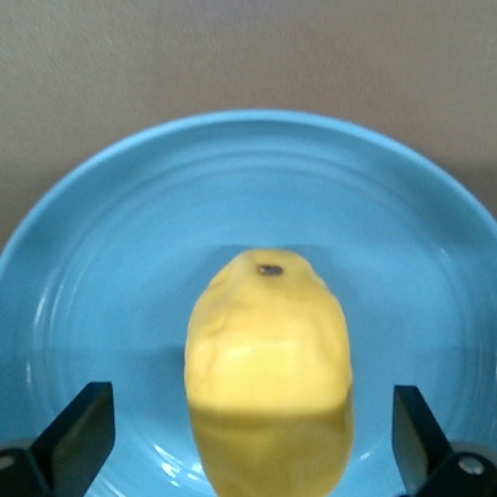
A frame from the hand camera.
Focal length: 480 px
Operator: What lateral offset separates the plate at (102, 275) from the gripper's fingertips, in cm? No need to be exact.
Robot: 6 cm to the left.
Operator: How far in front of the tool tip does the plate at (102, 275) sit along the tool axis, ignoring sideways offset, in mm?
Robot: 14 mm.
